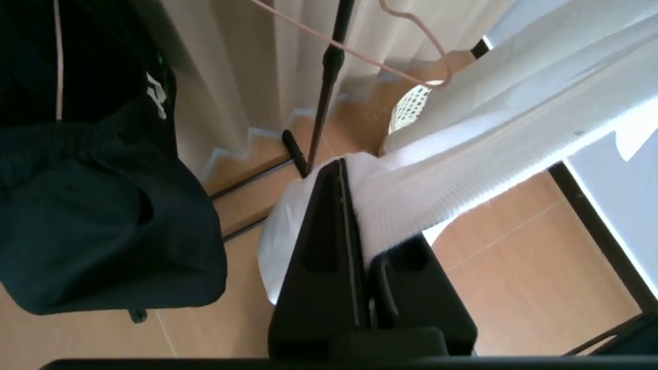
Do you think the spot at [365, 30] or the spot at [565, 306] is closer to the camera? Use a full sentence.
Of the spot at [365, 30] and the spot at [565, 306], the one in front from the camera's view is the spot at [365, 30].
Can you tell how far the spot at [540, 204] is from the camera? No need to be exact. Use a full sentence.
The distance between the lens and the spot at [540, 204] is 1420 millimetres.
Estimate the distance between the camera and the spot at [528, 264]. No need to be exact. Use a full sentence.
From the viewpoint of this photo, the spot at [528, 264] is 1347 millimetres away.
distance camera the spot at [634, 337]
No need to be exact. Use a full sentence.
The spot at [634, 337] has a depth from the camera of 421 millimetres.
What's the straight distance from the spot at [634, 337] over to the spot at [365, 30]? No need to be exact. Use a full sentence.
The spot at [634, 337] and the spot at [365, 30] are 934 millimetres apart.
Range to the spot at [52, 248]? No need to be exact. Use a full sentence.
The spot at [52, 248] is at a depth of 300 millimetres.
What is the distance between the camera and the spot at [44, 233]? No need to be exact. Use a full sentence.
The range from the camera to the spot at [44, 233] is 292 millimetres.
